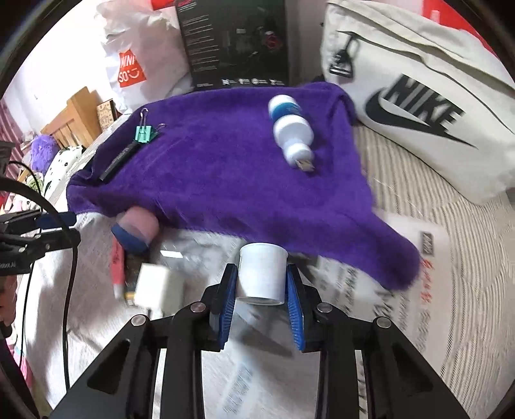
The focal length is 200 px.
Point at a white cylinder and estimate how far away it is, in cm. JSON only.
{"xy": [261, 272], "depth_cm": 10.2}
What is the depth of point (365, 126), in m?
0.222
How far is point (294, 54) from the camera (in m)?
0.265
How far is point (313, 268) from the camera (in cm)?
12.8
